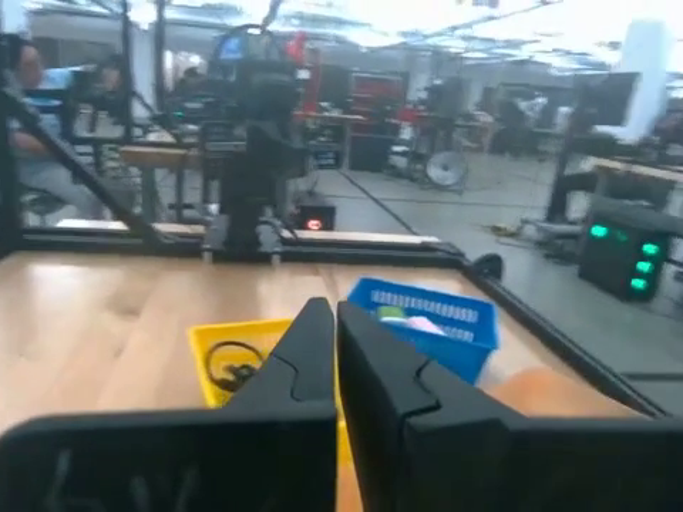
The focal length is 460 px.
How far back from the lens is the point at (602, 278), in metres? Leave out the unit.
3.468
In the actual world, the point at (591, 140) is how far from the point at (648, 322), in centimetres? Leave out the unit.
172.5
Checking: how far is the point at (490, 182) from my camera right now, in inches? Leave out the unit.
183.9
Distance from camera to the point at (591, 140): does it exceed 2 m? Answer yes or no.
Yes.
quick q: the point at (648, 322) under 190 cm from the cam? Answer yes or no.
No.
